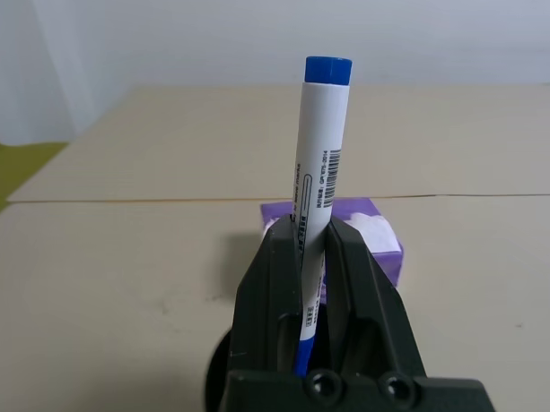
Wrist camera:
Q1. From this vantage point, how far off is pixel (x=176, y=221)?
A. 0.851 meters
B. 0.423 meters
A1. B. 0.423 meters

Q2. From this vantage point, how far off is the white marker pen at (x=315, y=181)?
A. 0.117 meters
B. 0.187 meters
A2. A. 0.117 meters

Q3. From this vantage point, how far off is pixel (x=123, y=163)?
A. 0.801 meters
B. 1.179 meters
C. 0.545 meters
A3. C. 0.545 meters

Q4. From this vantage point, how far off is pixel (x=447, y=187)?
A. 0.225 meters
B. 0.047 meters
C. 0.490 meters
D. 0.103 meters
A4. C. 0.490 meters

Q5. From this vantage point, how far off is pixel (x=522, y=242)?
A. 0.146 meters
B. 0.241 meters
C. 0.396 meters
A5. C. 0.396 meters

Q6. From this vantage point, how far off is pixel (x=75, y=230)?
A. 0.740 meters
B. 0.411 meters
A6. B. 0.411 meters

